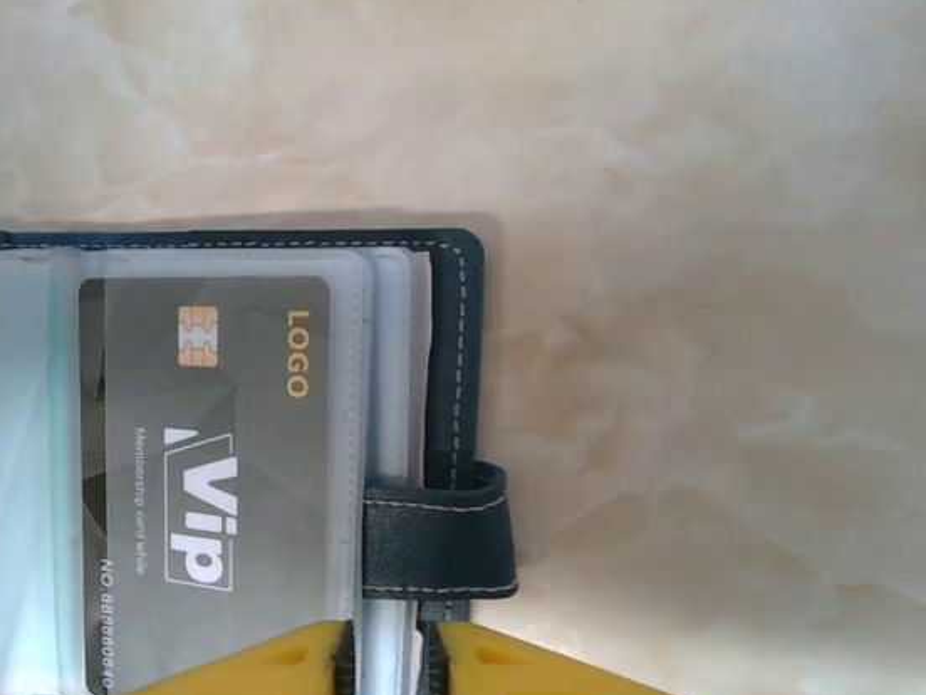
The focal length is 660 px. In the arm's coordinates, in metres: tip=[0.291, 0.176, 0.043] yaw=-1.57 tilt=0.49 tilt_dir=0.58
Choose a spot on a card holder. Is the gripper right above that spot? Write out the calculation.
Card holder: pixel (425, 556)
Where the gripper would land: (429, 600)
Offset right in the picture ≈ 0.000 m
Offset up in the picture ≈ 0.008 m
Picture right, in the arm's axes = (cos(yaw), sin(yaw)) = (cos(-1.57), sin(-1.57)) = (0.001, -1.000)
Picture up, in the arm's axes = (-sin(yaw), cos(yaw)) = (1.000, 0.001)
Move = offset right × picture right + offset up × picture up = 0.000 × (0.001, -1.000) + 0.008 × (1.000, 0.001) = (0.008, 0.000) m
Goal = tip + move = (0.291, 0.176) + (0.008, 0.000) = (0.299, 0.176) m
Distance to move = √(0.008² + 0.000²) = 0.008 m
Lined up (within 0.02 m)? 0.008 < 0.02, so yes
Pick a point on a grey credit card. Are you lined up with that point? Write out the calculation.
Grey credit card: pixel (205, 371)
Where the gripper would land: (429, 600)
Offset right in the picture ≈ -0.041 m
Offset up in the picture ≈ 0.040 m
Picture right, in the arm's axes = (cos(yaw), sin(yaw)) = (cos(-1.57), sin(-1.57)) = (0.001, -1.000)
Picture up, in the arm's axes = (-sin(yaw), cos(yaw)) = (1.000, 0.001)
Move = offset right × picture right + offset up × picture up = -0.041 × (0.001, -1.000) + 0.040 × (1.000, 0.001) = (0.040, 0.041) m
Goal = tip + move = (0.291, 0.176) + (0.040, 0.041) = (0.331, 0.217) m
Distance to move = √(0.040² + 0.041²) = 0.057 m
Lined up (within 0.02 m)? 0.057 ≥ 0.02, so no
